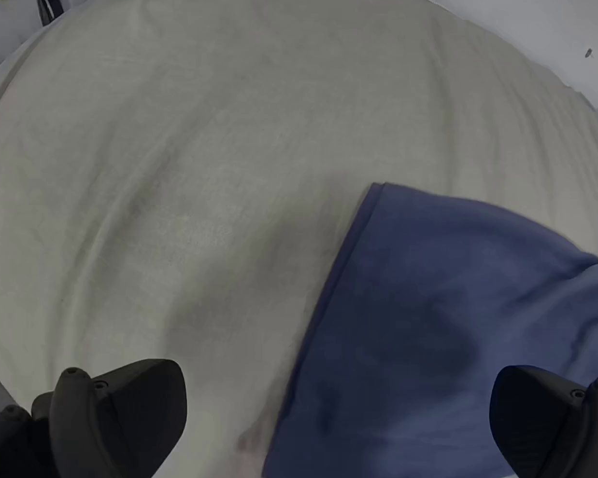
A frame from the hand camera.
(1) Which is at a greater distance from the camera, the point at <302, 457> or the point at <136, 269>? Answer in a sentence.
Solution: It's the point at <136, 269>.
(2) need distance the point at <319, 291> to the point at <136, 269>
Answer in a sentence.
Solution: I get 10.5 centimeters.
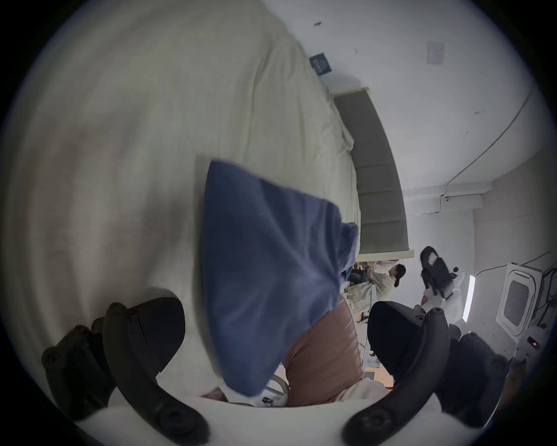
(3) Which is at a greater distance from the camera, the point at <239, 155> or the point at <188, 144>? Answer in a sentence.
Solution: It's the point at <239, 155>.
(4) need distance the point at <239, 155> to the point at <188, 144>
Answer in a sentence.
Solution: I get 5.0 centimeters.
